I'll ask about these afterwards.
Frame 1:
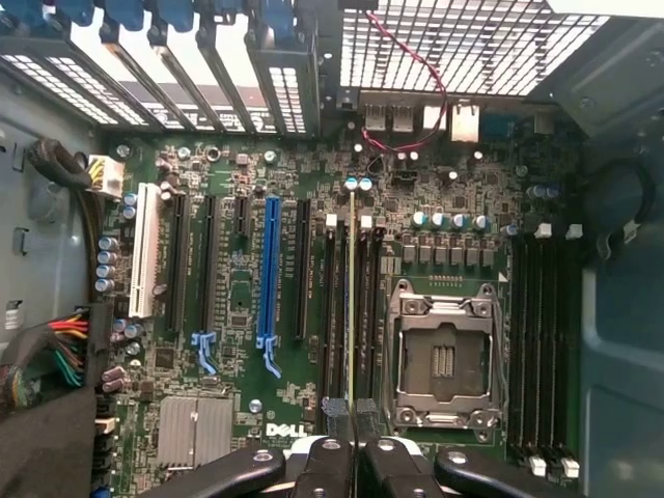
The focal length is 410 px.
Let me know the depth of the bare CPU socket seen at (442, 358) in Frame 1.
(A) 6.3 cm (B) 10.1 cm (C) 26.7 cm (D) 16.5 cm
C
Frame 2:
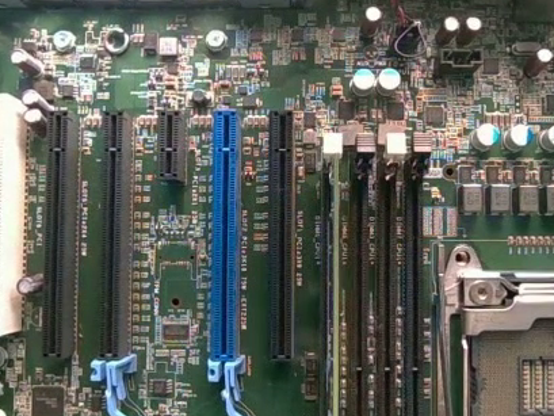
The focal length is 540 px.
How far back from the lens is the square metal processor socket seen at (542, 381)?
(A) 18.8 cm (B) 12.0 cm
A
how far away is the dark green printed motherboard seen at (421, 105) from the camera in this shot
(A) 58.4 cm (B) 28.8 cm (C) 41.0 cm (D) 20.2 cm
D
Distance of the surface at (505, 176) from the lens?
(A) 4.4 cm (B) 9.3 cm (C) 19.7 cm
C
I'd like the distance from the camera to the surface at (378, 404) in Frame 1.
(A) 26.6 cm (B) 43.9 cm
A
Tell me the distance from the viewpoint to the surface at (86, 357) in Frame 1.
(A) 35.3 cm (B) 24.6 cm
B
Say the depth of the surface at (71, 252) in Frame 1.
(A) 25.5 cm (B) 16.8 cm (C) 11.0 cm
A
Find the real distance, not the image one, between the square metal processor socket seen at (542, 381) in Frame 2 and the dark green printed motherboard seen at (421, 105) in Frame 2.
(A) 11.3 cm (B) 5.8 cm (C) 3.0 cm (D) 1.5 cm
A
